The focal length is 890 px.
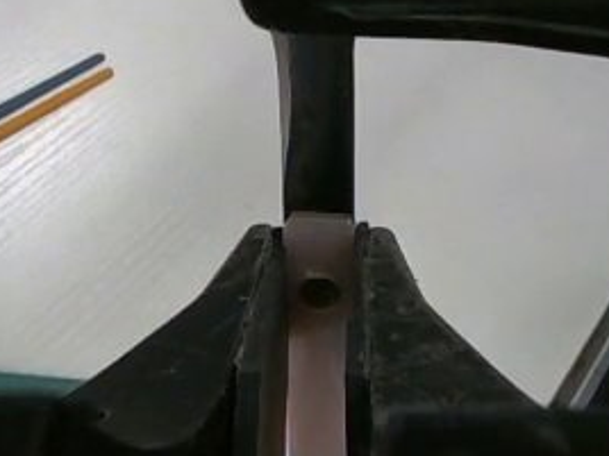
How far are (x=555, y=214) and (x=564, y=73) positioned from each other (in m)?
0.102

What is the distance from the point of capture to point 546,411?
0.112ft

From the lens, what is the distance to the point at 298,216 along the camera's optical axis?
13.6 cm

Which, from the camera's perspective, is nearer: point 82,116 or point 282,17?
point 282,17

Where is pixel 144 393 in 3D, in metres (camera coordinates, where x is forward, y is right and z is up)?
(0.082, -0.014, -0.015)

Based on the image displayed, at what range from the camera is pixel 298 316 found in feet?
0.449

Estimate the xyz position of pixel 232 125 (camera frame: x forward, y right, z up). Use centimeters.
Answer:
(43.4, -3.4, 5.0)

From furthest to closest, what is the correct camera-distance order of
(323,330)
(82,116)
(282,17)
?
(82,116) → (323,330) → (282,17)

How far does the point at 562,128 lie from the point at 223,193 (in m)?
0.248

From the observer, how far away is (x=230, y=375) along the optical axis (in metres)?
0.088

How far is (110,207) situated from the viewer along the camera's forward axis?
15.49 inches

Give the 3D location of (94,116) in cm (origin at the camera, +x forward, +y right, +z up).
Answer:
(39.8, -9.3, 5.0)

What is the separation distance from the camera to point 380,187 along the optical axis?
0.472 metres

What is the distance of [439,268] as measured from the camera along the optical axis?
0.479m

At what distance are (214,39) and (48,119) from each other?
96mm

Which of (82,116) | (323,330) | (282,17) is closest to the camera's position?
(282,17)

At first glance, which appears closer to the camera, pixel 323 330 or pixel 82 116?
pixel 323 330

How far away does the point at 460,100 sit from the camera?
51.8 centimetres

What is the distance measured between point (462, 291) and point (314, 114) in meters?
0.366

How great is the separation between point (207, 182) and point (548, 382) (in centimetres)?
22.6

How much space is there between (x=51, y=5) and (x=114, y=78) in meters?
0.043

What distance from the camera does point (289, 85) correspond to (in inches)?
5.24
